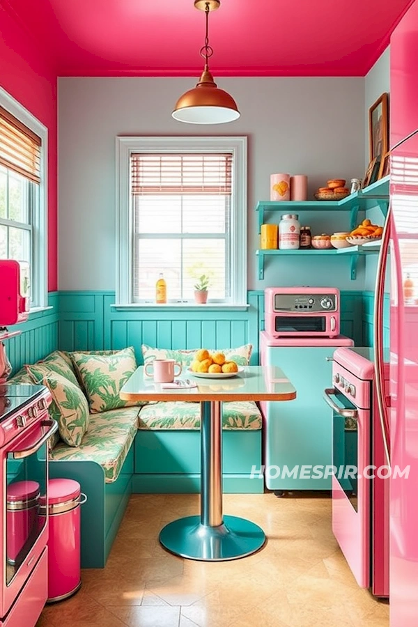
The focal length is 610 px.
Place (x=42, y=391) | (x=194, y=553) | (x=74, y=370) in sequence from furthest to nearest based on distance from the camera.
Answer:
(x=74, y=370)
(x=194, y=553)
(x=42, y=391)

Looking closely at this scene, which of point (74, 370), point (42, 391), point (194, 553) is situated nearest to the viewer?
point (42, 391)

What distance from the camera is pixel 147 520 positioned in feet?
11.0

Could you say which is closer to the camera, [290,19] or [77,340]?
[290,19]

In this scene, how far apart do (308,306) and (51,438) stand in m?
1.78

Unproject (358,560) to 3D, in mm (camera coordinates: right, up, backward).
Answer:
(611, -1010, -2486)

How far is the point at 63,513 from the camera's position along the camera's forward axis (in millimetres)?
2520

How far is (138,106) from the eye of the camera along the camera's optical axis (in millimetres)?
4332

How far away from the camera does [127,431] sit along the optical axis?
11.2ft

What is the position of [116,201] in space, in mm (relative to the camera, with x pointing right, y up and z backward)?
(-659, 798, -4340)

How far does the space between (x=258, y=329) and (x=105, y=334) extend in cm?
110

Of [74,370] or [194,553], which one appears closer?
[194,553]

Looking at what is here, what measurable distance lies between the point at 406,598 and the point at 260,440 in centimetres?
215

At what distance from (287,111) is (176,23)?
3.83 ft

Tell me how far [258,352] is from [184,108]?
202cm

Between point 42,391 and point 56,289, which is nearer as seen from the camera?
point 42,391

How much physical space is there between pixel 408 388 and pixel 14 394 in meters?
1.35

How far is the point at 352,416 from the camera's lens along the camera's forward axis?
8.28 feet

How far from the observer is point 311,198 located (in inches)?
171

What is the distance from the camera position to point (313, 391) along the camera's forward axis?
372 centimetres

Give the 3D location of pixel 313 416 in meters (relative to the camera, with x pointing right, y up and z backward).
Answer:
(0.64, -0.63, -3.72)

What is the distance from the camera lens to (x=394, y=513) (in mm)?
1773

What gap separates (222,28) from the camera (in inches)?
139
